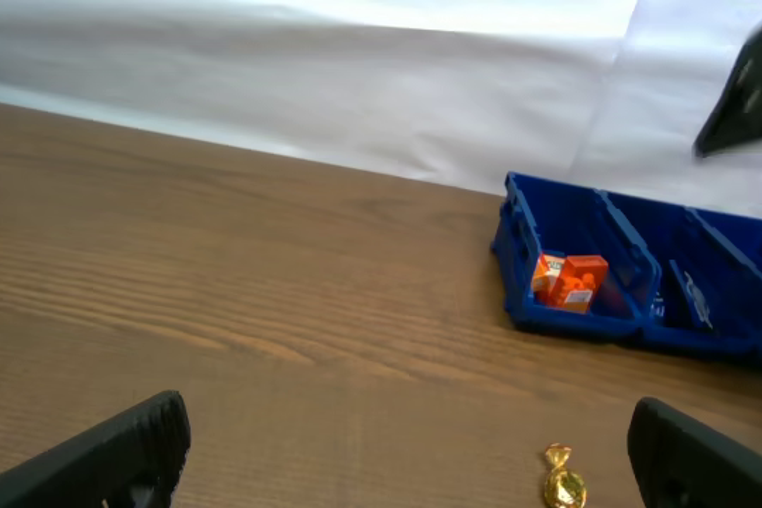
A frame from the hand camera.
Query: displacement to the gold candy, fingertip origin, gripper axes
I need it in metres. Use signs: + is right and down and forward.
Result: 0.09, 0.16, 0.11
